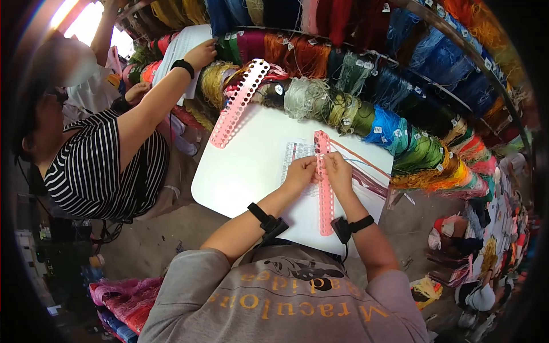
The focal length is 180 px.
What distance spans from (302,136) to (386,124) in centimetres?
25.4

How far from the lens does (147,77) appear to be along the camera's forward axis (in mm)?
491

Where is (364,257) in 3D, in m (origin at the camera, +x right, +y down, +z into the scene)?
(0.214, 0.203, 0.355)

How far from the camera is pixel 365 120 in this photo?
1.386ft

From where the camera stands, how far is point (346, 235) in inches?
16.25

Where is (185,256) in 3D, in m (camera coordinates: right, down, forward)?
(-0.191, 0.174, 0.305)

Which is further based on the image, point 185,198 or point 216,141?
point 185,198

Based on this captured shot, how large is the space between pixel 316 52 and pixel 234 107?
1.009 feet

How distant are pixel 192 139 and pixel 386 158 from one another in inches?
56.92

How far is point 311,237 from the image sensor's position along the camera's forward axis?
47.0 cm

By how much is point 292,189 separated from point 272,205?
5.7 centimetres

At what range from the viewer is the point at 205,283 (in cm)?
22.8

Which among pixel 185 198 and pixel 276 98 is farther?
pixel 185 198

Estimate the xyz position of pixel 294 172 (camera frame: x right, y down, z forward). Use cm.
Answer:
(4.1, -0.3, 40.9)

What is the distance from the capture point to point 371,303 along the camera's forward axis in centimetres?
19.9

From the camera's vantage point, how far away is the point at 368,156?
0.501 m

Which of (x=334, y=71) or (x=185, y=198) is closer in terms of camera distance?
(x=334, y=71)

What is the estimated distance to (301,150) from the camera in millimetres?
510

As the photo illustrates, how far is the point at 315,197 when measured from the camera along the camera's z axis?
1.593ft

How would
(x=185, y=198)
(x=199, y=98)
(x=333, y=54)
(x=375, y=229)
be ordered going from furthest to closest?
1. (x=185, y=198)
2. (x=199, y=98)
3. (x=333, y=54)
4. (x=375, y=229)

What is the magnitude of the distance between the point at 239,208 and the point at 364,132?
0.422m

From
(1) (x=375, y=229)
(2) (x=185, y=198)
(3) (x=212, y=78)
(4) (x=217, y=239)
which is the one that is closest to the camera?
(4) (x=217, y=239)

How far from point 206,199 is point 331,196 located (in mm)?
367
